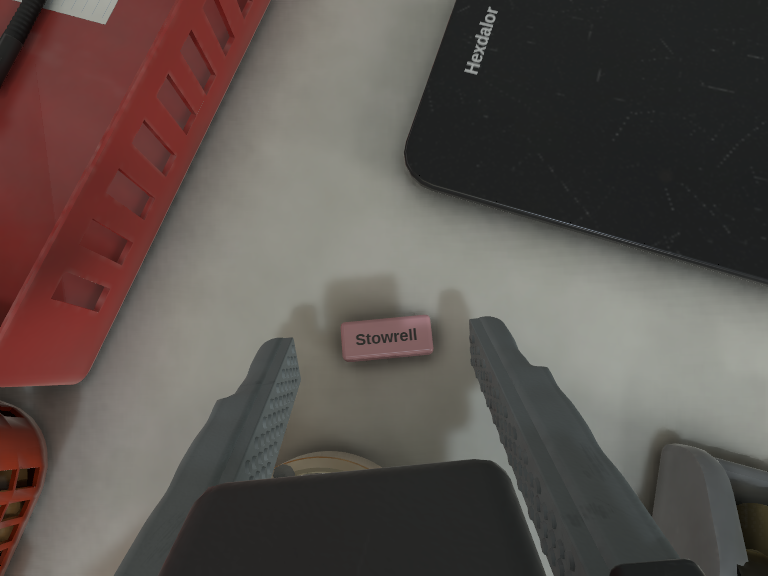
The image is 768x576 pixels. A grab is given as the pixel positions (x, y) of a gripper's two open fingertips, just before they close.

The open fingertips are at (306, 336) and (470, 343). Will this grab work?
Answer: Yes

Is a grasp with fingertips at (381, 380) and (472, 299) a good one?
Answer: No

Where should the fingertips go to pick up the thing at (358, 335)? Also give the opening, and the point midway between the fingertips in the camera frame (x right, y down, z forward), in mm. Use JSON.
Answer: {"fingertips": [[385, 299], [389, 383]], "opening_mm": 40, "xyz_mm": [2, 25, 232]}

